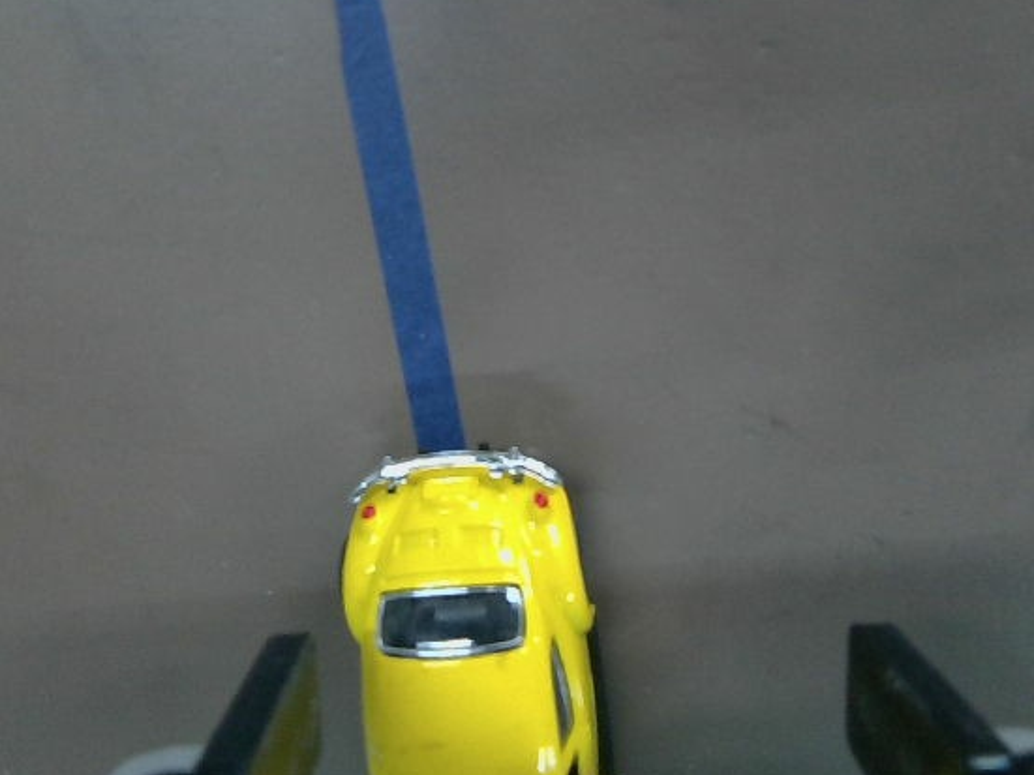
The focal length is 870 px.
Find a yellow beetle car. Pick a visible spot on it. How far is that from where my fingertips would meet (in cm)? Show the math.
Where the fingertips would meet: pixel (576, 648), depth ≈ 16.0 cm
Yellow beetle car: pixel (464, 597), depth ≈ 15.3 cm
Ahead = object depth − fingertip depth = 15.3 − 16.0 = -0.7 cm
Right of the fingertips ≈ -2.0 cm
Down from the fingertips ≈ -1.1 cm
Total distance = √(ahead² + right² + down²) = √((-0.7)² + (-2.0)² + (-1.1)²) = 2.4 cm
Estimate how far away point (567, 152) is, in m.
0.163
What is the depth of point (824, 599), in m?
0.176
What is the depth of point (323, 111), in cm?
16.7
